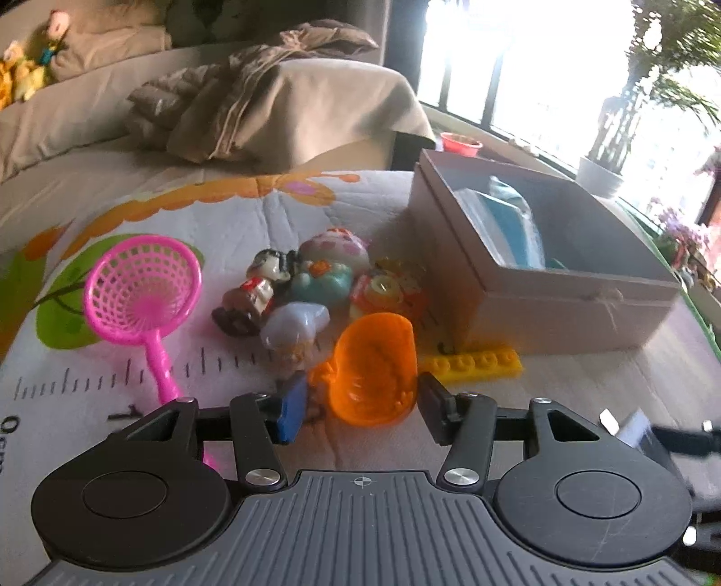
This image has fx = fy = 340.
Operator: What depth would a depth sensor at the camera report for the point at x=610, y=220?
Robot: It's about 10.4 in away.
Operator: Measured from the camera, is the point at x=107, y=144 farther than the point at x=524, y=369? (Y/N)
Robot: Y
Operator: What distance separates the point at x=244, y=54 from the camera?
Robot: About 22.3 in from the camera.
